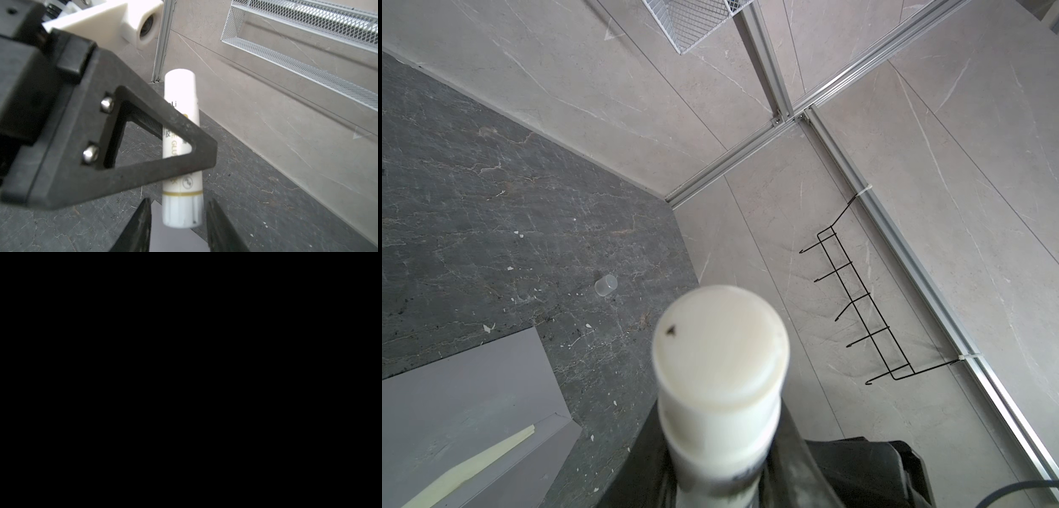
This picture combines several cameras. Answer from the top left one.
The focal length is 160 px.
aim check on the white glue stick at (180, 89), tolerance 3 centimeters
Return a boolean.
false

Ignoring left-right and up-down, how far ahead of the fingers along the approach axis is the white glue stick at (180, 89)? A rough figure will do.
4 centimeters

